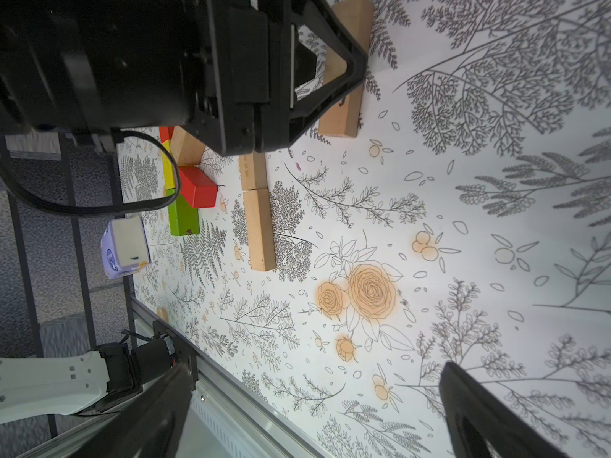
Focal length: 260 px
Operator: Gripper aimed at the plain block at (258, 212), within 4 centimetres?
Robot: No
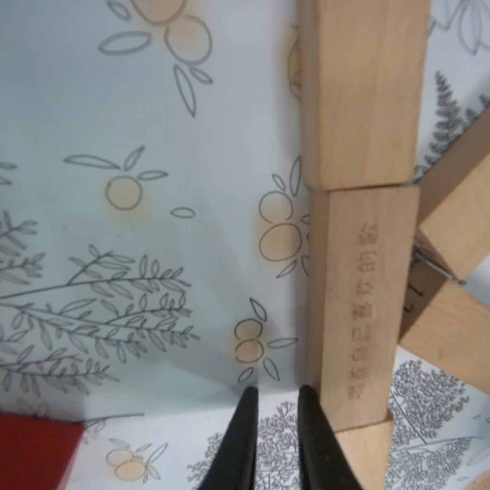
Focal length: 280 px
Operator: Gripper aimed at the plain wooden block at (364, 41), within 5 centimetres?
Robot: No
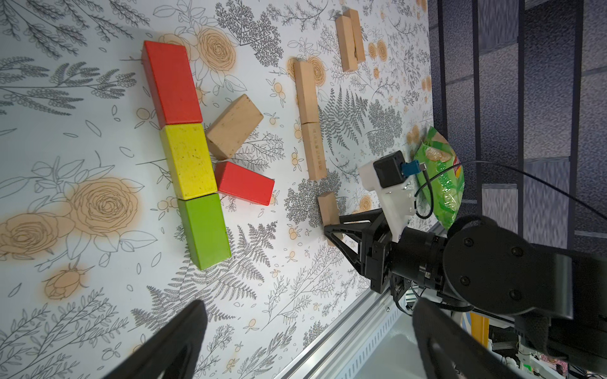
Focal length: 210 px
Operator: Gripper aimed at the green block at (201, 212), within 5 centimetres?
Robot: No
